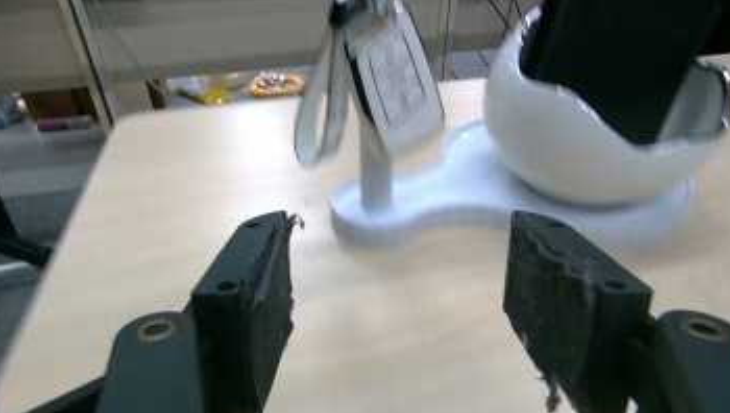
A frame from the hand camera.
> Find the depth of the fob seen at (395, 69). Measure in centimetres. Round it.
23 centimetres.
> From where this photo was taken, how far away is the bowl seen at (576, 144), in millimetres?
243 millimetres.
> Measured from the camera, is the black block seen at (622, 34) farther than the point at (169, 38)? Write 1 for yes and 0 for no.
0
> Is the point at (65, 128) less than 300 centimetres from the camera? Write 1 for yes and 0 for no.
1
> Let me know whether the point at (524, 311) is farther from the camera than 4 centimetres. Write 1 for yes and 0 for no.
1
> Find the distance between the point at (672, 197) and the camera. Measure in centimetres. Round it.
29 centimetres.
